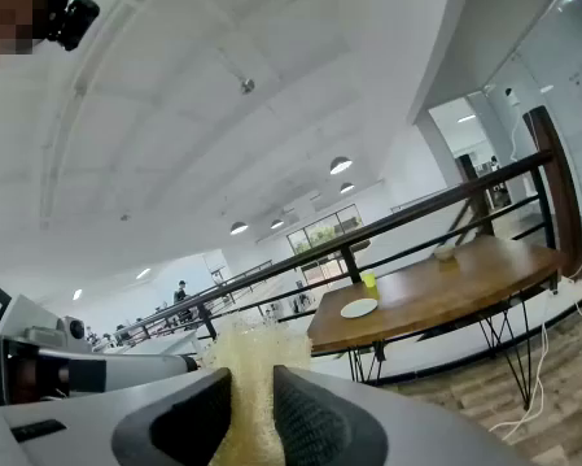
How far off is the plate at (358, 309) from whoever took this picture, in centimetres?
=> 78.9 centimetres
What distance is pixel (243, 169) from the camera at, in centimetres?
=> 435.4 centimetres
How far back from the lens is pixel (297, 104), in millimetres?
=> 3612 millimetres
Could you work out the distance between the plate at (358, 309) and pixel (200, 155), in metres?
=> 3.739 metres
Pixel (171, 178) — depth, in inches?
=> 134.2 inches
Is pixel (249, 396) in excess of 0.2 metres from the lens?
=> no
